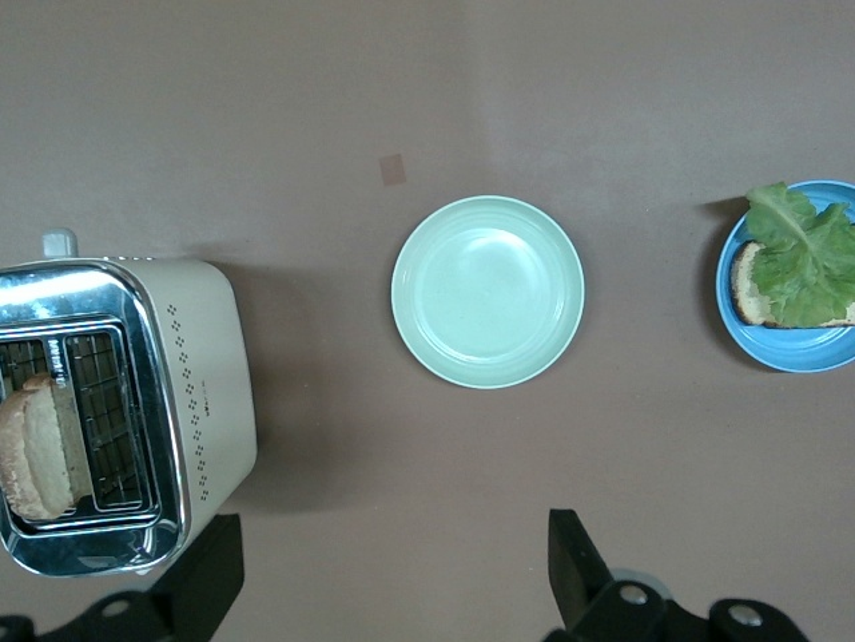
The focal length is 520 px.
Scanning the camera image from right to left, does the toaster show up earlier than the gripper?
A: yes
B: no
B
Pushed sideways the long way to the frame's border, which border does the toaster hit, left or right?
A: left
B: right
B
